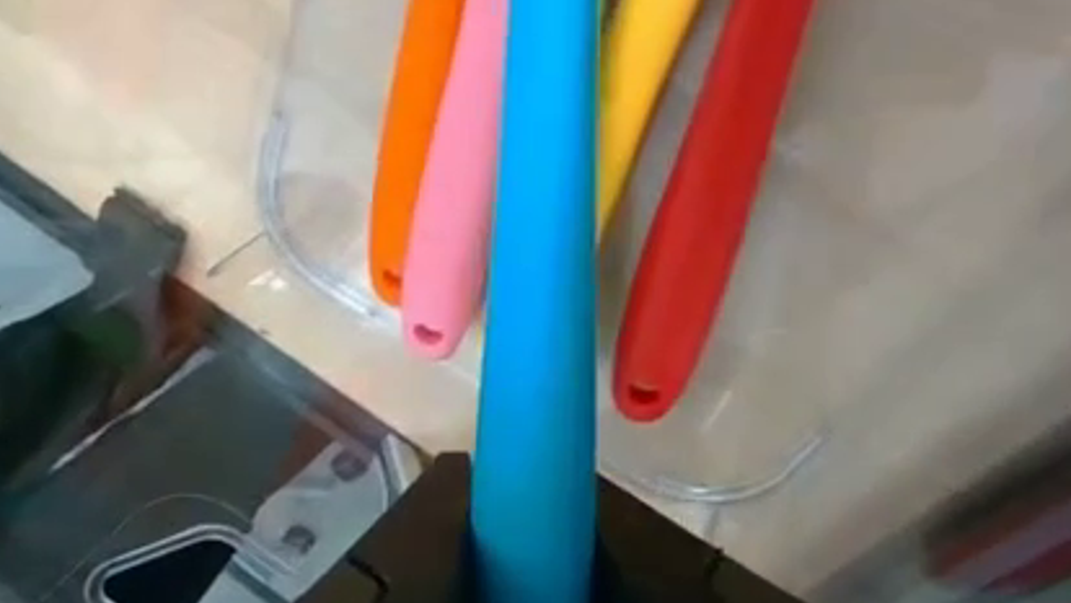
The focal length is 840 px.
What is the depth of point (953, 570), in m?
0.175
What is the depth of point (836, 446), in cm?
17.8
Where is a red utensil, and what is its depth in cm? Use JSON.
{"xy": [692, 244], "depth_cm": 15.8}
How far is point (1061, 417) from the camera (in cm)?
15.3
